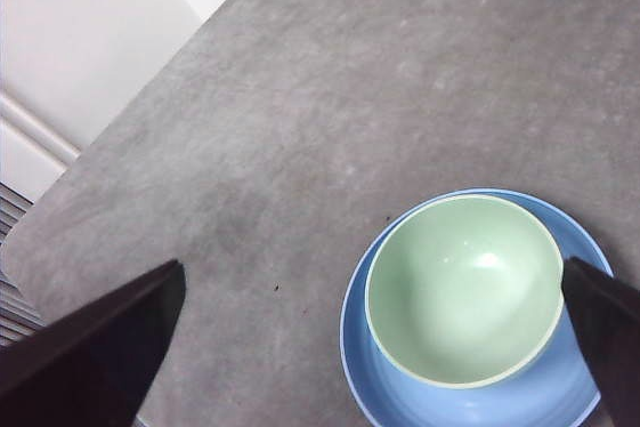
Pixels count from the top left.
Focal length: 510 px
pointing at the plate near (568, 400): required horizontal and vertical move
(Unit: inches)
The move is 4.8 in to the right and 7.5 in down.
left or right of the jaws: the bowl near (464, 288)
For the bowl near (464, 288), it's right.
The plate near (568, 400) — how far ahead of the fingertips along the approach axis in inches?
5.6 in more.
How much farther forward along the tool axis is the bowl near (464, 288) than the fingertips in inches?
About 8.9 in along the axis.
